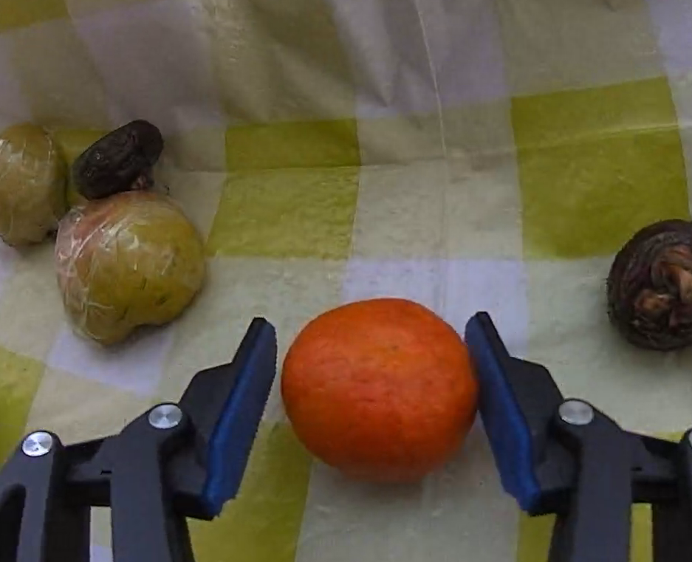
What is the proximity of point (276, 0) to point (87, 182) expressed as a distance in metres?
0.099

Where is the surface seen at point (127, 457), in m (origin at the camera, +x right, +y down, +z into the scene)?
(-0.038, 0.032, 0.069)

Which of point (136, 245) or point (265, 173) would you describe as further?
point (265, 173)

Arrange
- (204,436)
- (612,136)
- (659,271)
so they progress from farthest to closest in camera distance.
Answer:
(612,136)
(659,271)
(204,436)

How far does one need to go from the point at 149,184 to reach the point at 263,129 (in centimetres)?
5.1

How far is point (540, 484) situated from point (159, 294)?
12.4cm

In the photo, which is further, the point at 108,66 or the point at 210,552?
the point at 108,66

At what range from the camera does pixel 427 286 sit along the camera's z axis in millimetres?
140

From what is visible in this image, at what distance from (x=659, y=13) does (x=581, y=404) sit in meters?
0.126

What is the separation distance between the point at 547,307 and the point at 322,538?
0.300ft

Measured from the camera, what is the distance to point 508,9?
121mm

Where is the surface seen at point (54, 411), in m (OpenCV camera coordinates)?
(-0.109, 0.053, 0.141)

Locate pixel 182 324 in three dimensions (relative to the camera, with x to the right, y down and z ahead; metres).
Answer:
(-0.057, 0.016, 0.152)

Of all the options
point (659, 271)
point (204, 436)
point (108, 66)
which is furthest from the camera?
point (108, 66)

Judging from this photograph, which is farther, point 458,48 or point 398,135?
point 398,135

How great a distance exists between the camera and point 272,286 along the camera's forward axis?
15.3cm

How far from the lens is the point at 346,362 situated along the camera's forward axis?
0.308ft

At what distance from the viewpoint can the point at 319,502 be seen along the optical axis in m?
0.114

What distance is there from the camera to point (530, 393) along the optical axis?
8.5cm

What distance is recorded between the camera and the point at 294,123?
16.6cm

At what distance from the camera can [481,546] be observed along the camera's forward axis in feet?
0.327

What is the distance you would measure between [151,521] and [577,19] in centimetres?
16.9

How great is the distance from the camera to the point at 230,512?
116 millimetres
